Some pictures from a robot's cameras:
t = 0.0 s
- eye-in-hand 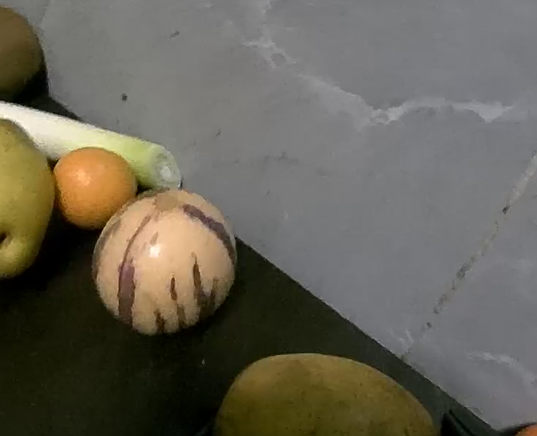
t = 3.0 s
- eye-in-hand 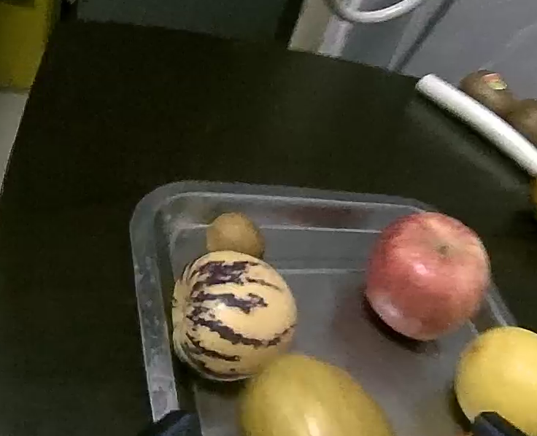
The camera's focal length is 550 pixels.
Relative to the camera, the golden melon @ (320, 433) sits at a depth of 0.17 meters.
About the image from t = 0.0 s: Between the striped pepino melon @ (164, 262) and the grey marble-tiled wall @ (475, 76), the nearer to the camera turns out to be the grey marble-tiled wall.
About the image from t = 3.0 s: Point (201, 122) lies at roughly 0.37 meters from the camera.
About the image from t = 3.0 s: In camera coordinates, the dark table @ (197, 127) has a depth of 0.37 meters.
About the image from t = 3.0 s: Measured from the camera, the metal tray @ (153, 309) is 0.23 meters away.
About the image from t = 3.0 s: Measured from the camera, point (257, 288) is 0.21 meters away.
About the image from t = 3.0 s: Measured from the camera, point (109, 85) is 0.38 meters away.
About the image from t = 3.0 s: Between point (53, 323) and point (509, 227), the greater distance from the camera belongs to point (509, 227).
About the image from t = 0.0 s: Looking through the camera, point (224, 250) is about 0.18 meters away.
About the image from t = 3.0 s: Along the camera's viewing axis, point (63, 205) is 0.28 meters out.
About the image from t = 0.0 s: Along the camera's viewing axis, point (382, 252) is 0.19 meters out.
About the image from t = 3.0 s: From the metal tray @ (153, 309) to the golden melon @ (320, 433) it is 0.10 meters.
